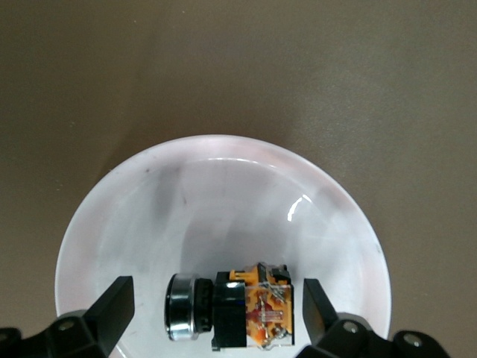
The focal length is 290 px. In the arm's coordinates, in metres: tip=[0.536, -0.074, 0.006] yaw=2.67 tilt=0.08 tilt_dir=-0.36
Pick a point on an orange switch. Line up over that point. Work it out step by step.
Orange switch: pixel (238, 308)
Spot straight below the gripper: (221, 285)
Offset right in the image ≈ 0.011 m
Offset up in the image ≈ -0.003 m
Image right, in the arm's axes = (cos(yaw), sin(yaw)) = (cos(2.67), sin(2.67)) = (-0.891, 0.454)
Image up, in the arm's axes = (-sin(yaw), cos(yaw)) = (-0.454, -0.891)
Move = offset right × image right + offset up × image up = 0.011 × (-0.891, 0.454) + (-0.003) × (-0.454, -0.891) = (-0.008, 0.008) m
Target = tip + move = (0.536, -0.074) + (-0.008, 0.008) = (0.528, -0.066) m
Distance to move = √((-0.008)² + 0.008²) = 0.011 m
Lined up before moving (within 0.02 m)? 0.011 < 0.02, so yes
